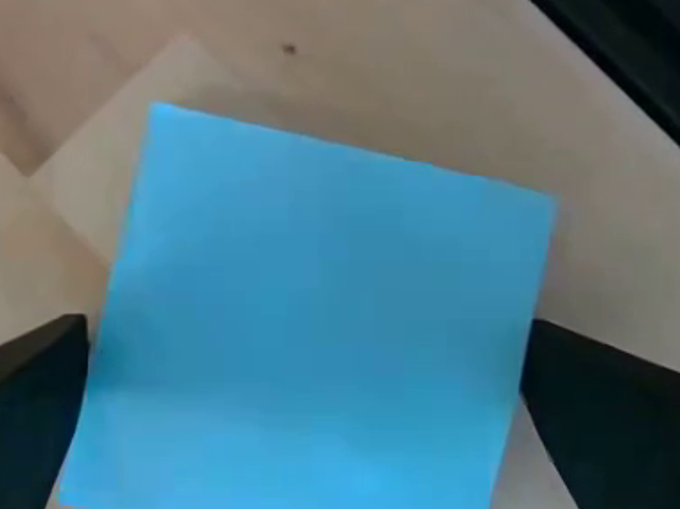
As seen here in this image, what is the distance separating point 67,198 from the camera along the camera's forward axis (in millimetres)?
103

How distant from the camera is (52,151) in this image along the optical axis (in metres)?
0.103

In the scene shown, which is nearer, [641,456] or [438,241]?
[641,456]

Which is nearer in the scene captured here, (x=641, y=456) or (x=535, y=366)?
(x=641, y=456)

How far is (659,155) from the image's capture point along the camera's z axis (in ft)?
0.370

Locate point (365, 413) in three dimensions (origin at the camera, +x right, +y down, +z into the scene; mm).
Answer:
(4, 28, 105)

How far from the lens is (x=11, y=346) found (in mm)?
83

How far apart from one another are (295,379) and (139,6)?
0.075m

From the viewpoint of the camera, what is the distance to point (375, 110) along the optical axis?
10.8 cm

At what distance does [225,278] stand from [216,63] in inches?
1.58

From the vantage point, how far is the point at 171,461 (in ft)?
0.333

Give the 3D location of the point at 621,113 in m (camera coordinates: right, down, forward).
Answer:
(0.051, -0.026, 0.112)

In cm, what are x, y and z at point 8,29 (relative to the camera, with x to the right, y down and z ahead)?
(-6.3, -4.3, 10.2)

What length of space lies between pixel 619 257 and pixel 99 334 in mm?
95

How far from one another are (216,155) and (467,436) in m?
0.067

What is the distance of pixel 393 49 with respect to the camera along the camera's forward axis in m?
0.109

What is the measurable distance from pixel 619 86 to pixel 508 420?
2.55 inches

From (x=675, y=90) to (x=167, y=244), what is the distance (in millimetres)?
96

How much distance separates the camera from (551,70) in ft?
0.365

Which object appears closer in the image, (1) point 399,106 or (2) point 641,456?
(2) point 641,456

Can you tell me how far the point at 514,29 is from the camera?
111 mm
